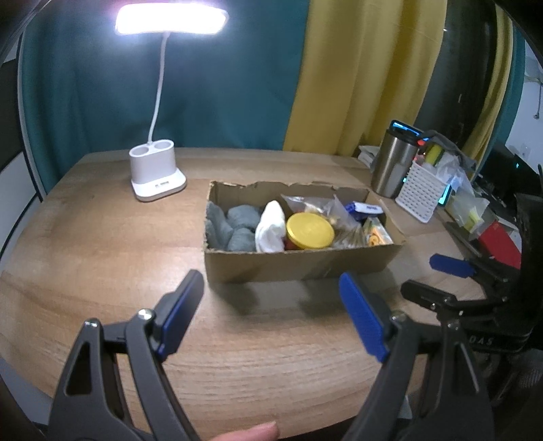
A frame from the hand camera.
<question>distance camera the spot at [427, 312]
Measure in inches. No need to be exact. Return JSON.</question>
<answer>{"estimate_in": 9}</answer>
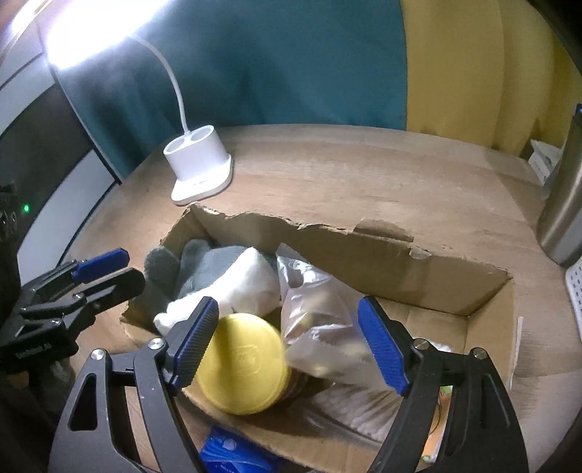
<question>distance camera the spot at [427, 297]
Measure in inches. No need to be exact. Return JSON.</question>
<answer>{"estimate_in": 5}</answer>
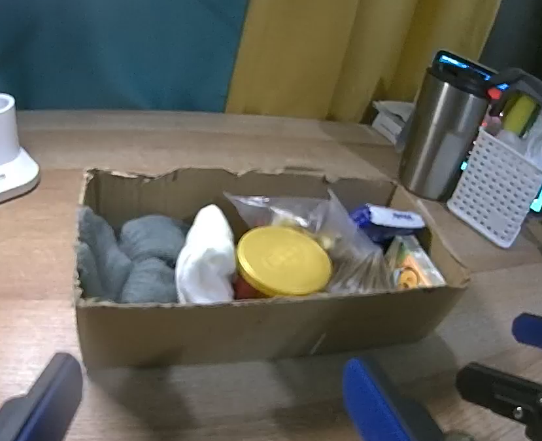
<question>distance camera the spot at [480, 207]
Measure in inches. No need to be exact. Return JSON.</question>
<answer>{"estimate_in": 18}</answer>
